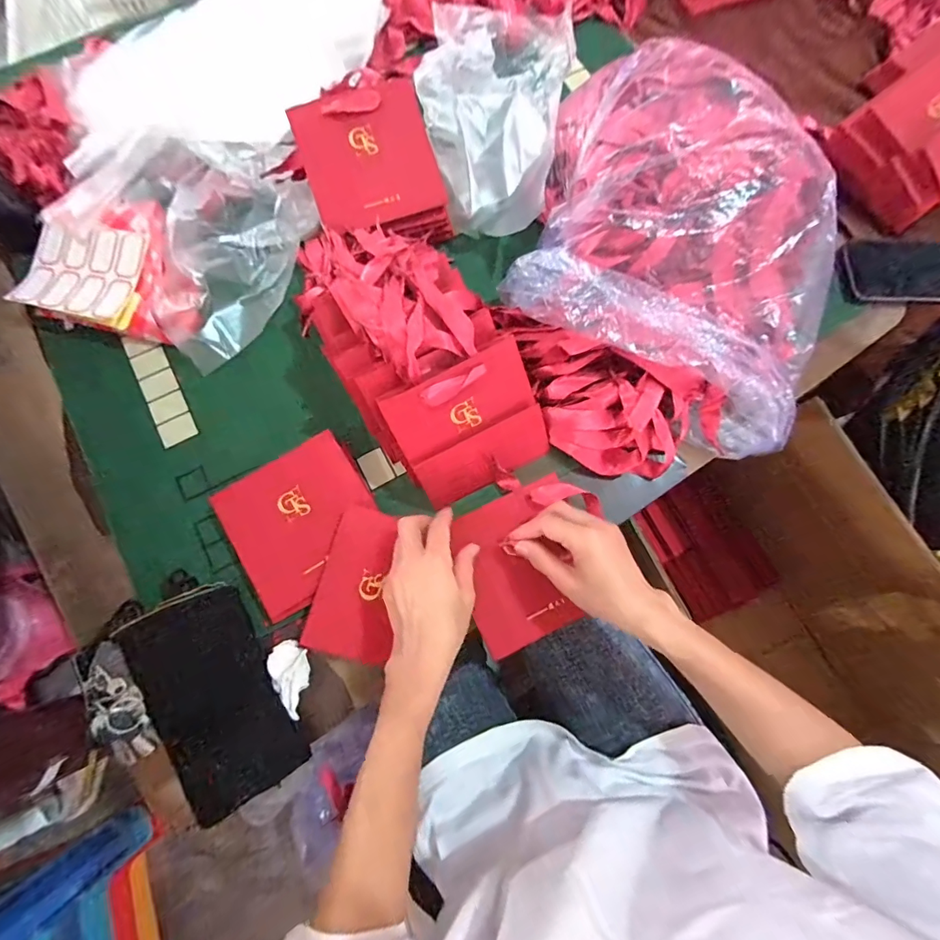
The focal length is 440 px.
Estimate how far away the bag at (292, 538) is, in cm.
45.2
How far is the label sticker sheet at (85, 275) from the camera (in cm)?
49.8
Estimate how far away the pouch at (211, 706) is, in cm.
42.1
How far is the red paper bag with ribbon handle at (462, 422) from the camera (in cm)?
42.8
